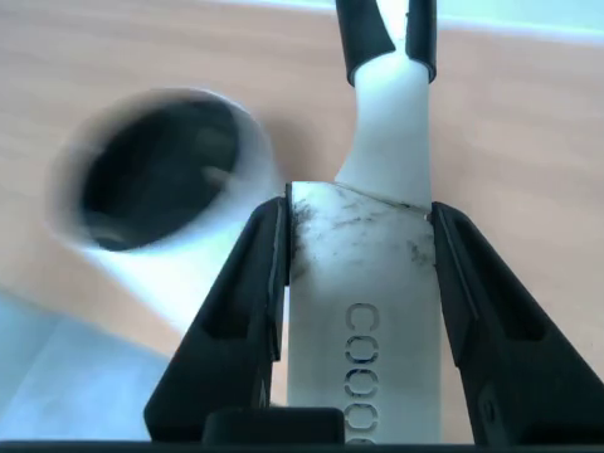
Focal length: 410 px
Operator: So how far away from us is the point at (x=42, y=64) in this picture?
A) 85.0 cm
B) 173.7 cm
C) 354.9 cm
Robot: A
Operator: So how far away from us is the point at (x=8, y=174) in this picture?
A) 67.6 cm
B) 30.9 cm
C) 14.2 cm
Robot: A
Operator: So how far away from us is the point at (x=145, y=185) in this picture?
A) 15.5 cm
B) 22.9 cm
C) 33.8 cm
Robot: C
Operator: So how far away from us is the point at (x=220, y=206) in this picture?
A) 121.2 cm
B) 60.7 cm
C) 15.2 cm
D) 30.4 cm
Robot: D
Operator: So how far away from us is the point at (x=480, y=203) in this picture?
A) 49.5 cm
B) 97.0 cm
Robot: A
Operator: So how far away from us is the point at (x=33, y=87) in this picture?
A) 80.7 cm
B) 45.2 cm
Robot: A
